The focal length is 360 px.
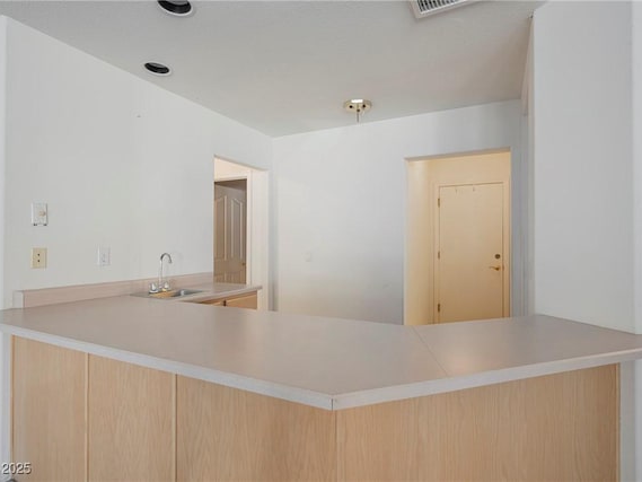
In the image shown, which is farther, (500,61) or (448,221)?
(448,221)

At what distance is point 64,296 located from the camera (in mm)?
2049

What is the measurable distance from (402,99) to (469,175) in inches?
84.8

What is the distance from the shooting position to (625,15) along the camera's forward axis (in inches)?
51.7

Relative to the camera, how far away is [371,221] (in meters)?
3.51

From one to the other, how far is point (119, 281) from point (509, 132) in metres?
3.16

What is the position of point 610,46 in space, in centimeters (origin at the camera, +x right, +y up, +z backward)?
(113, 76, -136)

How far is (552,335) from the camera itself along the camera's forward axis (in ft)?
4.12

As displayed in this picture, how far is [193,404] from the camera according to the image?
1.14 metres

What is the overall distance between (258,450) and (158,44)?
2.14 m

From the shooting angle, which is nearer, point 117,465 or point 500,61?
point 117,465

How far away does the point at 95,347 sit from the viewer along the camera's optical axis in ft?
4.00

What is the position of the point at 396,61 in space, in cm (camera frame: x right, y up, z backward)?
(48, 114, -225)

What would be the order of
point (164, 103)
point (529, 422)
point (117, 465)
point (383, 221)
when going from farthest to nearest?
point (383, 221) → point (164, 103) → point (117, 465) → point (529, 422)

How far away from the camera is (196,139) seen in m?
3.02

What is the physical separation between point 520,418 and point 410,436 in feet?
1.24

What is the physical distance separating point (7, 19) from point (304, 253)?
277 cm

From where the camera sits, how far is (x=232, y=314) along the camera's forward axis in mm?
1668

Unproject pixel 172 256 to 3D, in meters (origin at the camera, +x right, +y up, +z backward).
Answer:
(-1.16, -0.12, -2.79)

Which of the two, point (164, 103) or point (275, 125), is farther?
point (275, 125)

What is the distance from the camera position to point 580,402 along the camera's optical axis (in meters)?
1.13

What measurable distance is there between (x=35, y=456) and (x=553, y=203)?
2.63 meters

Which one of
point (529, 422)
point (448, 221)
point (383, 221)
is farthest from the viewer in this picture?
point (448, 221)
